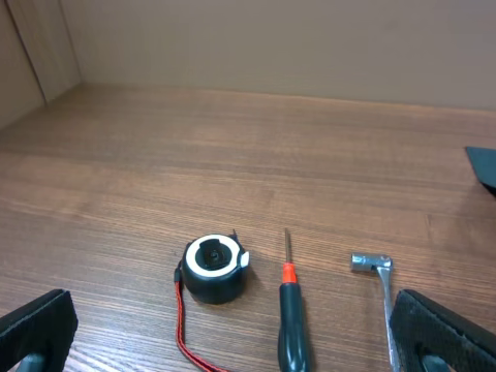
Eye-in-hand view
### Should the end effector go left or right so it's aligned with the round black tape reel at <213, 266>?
Left.

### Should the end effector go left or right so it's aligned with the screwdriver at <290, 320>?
Right.

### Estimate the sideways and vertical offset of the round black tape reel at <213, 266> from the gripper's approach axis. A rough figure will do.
Left by 2 centimetres, down by 10 centimetres.

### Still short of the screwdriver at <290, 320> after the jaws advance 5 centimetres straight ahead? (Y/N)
Y.

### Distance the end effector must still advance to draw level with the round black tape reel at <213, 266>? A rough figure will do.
14 centimetres.

